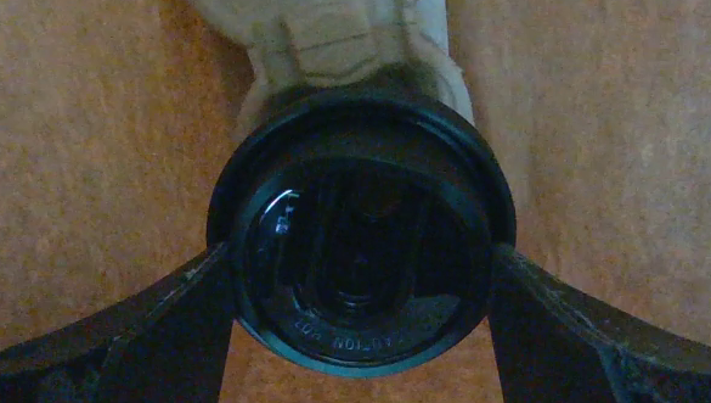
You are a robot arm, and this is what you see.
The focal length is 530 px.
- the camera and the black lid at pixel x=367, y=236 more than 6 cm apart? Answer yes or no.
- yes
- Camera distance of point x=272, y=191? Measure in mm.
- 129 mm
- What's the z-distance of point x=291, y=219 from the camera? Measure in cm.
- 13.6 cm
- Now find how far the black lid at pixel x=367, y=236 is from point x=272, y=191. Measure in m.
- 0.027 m
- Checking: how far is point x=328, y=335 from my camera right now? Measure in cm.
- 14.4 cm
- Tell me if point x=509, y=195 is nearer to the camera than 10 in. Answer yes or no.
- yes
